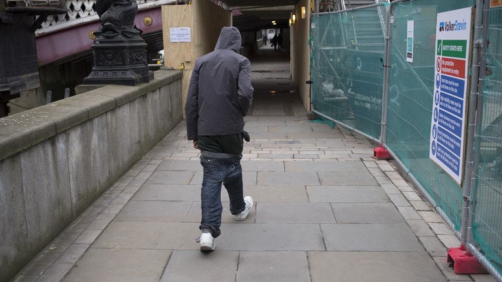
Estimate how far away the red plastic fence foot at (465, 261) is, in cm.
367.4
